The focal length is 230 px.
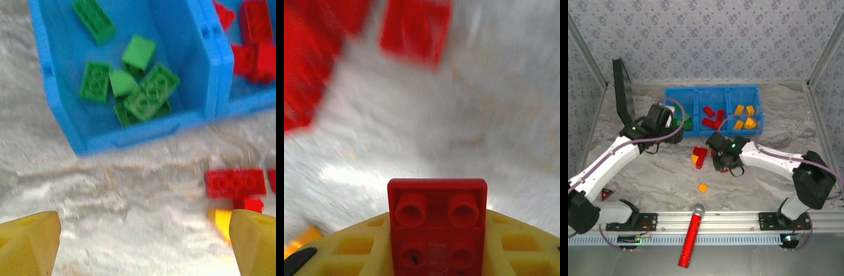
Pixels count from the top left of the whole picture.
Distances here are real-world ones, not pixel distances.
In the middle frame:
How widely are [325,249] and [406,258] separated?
0.084ft

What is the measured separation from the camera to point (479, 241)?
69 millimetres

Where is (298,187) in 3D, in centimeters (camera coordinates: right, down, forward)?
(-8.7, 3.5, 16.3)

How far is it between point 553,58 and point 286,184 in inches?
7.60

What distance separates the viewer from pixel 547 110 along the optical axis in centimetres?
13.0

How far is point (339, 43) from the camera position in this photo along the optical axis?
5.30 inches

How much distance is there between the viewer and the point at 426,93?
0.138m

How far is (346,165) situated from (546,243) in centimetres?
12.7

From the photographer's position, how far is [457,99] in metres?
0.136

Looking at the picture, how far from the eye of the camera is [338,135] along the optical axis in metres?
0.151

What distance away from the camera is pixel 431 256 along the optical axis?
73 millimetres

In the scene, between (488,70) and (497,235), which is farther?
(488,70)

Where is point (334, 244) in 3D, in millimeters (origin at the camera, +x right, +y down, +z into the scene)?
(-26, 31, 67)

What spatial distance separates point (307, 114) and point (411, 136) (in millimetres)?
65

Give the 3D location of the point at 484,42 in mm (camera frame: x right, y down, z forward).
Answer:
(37, -55, 128)

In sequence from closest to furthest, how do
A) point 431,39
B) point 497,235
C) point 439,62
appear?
point 497,235 < point 431,39 < point 439,62

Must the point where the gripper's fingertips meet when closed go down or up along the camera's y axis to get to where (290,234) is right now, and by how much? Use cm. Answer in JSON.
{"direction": "down", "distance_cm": 3.6}

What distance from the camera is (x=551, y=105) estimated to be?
129 millimetres

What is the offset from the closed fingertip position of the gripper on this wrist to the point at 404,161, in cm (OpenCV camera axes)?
(-1.8, -2.0, 5.5)

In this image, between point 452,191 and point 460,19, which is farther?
point 460,19

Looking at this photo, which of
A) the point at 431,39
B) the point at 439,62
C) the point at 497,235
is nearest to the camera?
the point at 497,235

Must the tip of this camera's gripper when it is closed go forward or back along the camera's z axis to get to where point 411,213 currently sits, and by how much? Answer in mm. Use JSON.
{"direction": "back", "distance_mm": 21}

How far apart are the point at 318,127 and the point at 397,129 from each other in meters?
0.053

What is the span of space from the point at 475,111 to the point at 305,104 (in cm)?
10.0

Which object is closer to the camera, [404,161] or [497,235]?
[497,235]

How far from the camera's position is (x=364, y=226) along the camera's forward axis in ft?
0.258

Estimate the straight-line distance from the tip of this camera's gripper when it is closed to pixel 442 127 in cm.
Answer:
6.4
